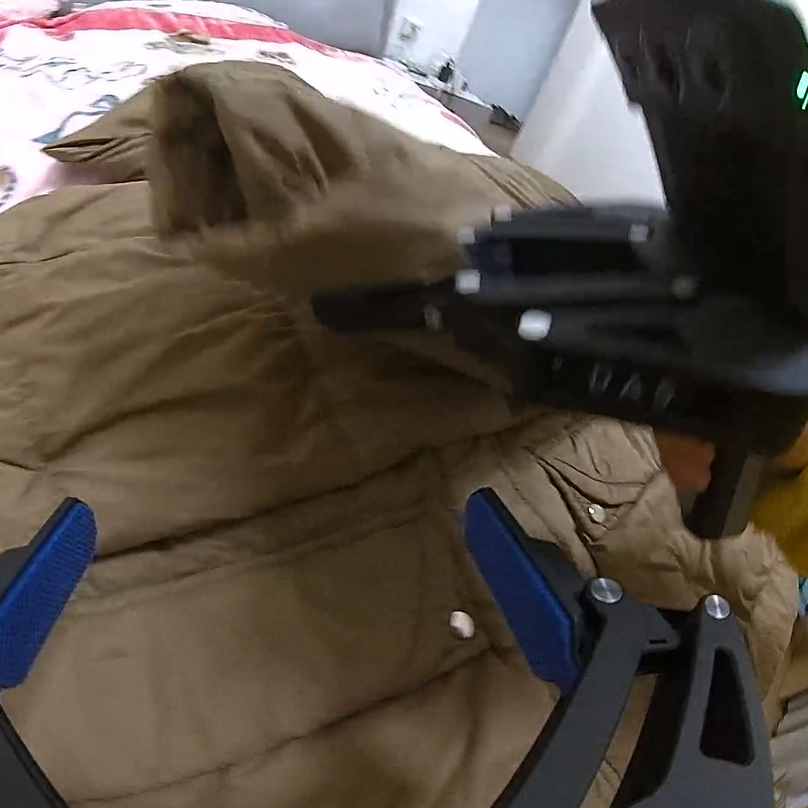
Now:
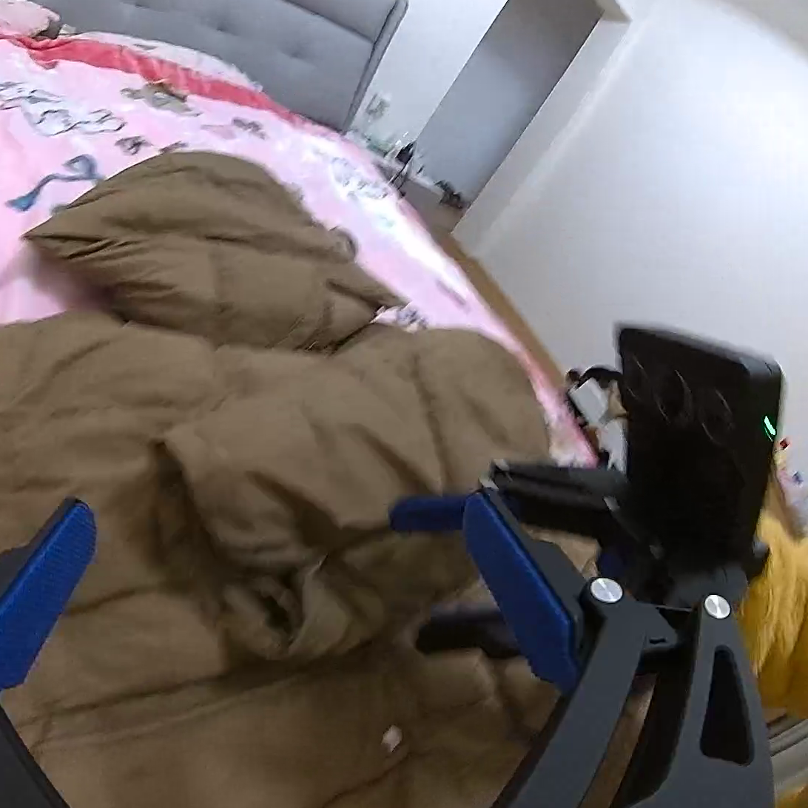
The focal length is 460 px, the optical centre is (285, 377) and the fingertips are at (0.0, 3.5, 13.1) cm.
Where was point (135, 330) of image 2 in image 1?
[134, 184]
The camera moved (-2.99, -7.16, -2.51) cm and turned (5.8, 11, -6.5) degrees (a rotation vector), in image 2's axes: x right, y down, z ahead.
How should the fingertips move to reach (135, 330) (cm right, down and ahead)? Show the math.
Match in image 1: (134, 184)
Lens distortion: too large to triangulate
Estimated depth ≈ 24.8 cm
Right of the camera ≈ -8.4 cm
Down from the camera ≈ -2.7 cm
From the fingertips = (right, down, depth) − fingertips = (-8.4, -2.7, 24.8) − (0.0, 3.5, 13.1) = (-8.4, -6.2, 11.7) cm
If I closed now, would that point be between the fingertips? no
